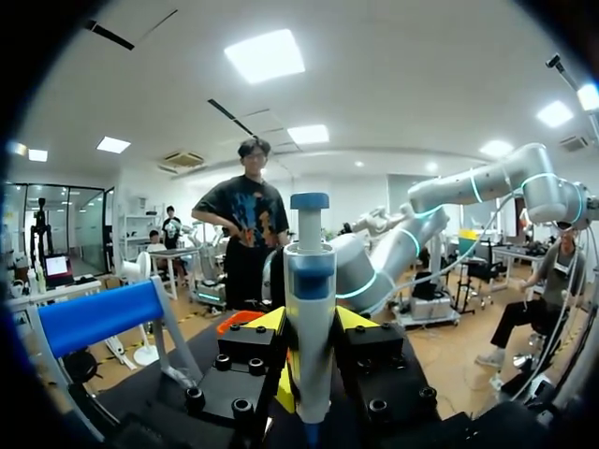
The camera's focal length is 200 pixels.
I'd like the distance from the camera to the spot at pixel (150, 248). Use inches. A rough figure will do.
116
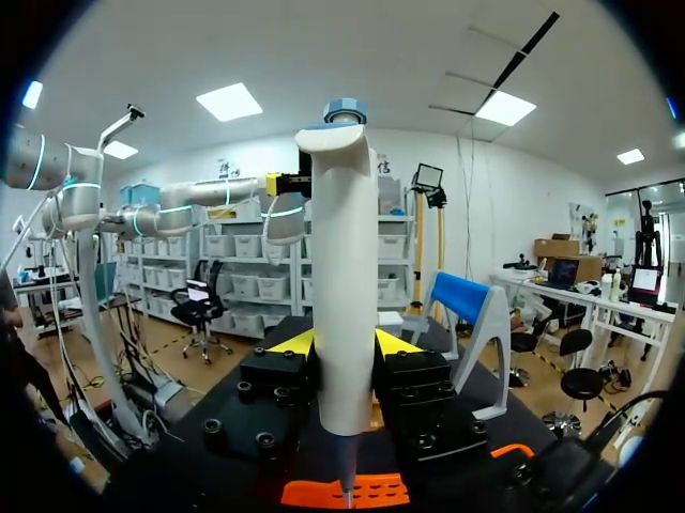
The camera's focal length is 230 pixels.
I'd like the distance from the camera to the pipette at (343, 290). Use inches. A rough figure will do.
3
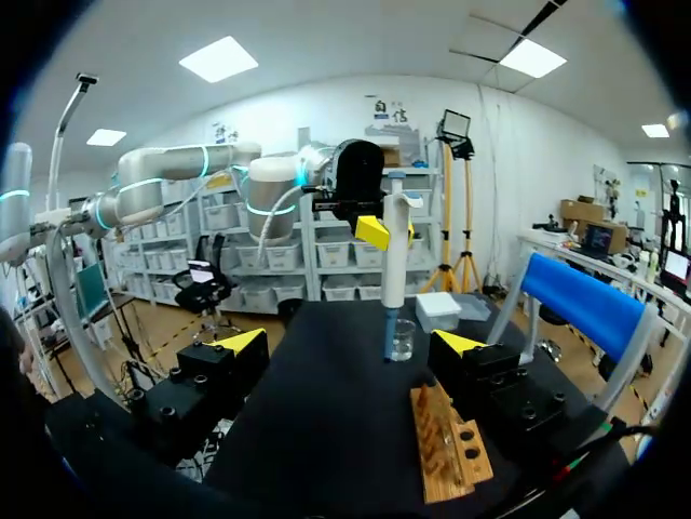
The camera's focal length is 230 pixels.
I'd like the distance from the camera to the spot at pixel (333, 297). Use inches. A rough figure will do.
82
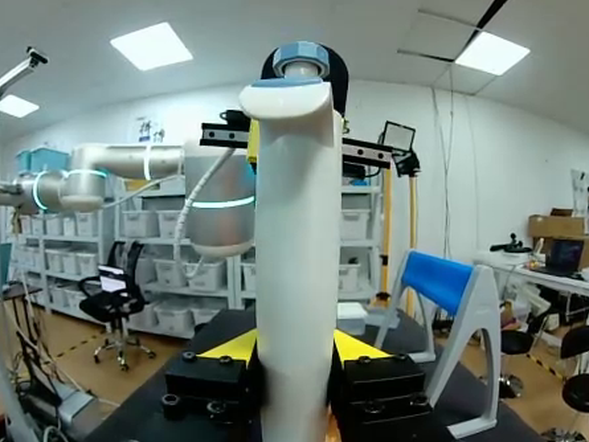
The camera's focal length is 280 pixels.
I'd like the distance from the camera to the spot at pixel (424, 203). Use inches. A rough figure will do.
102
